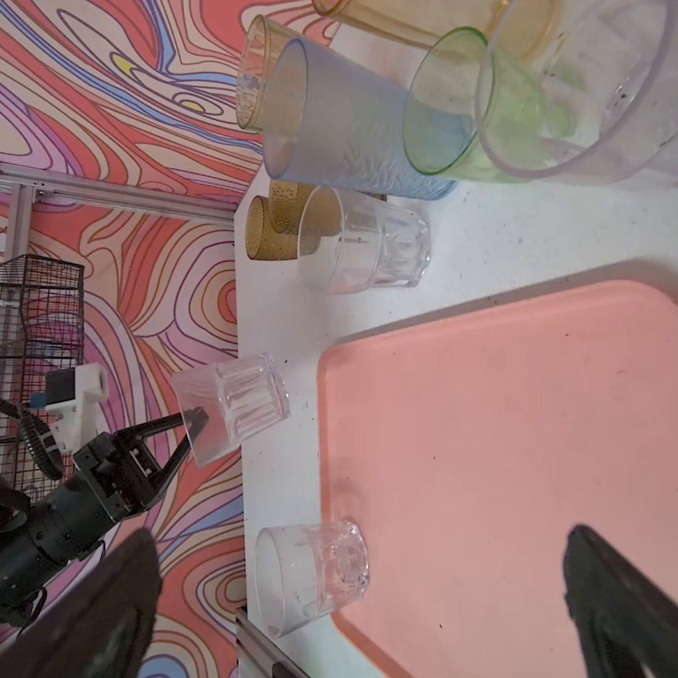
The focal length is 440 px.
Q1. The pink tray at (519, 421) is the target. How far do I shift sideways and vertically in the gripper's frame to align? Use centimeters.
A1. Shift 10.8 centimeters to the right and 10.1 centimeters down.

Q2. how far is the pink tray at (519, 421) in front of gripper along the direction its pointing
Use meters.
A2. Estimated 0.153 meters.

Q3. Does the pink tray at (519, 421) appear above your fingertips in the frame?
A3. Yes.

